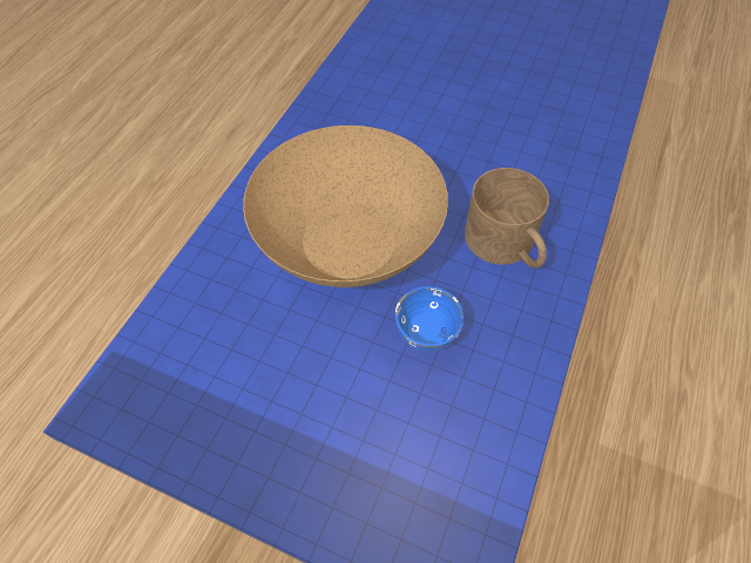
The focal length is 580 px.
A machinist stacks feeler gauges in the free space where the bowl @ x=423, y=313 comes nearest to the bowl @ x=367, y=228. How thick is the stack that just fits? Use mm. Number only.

27

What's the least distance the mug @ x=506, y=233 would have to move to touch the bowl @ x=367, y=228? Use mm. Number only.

35

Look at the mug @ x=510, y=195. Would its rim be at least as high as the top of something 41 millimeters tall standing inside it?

yes

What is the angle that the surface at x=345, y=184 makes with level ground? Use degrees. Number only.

47

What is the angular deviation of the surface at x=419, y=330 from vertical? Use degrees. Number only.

90

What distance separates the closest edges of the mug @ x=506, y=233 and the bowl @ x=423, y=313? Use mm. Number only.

96

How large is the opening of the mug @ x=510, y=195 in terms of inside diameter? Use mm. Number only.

93

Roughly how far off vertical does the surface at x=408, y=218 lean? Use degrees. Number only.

42

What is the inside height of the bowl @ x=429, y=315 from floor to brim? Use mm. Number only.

38

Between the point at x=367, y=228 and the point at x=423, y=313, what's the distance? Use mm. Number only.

156

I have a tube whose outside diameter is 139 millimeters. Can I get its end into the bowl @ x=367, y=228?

yes

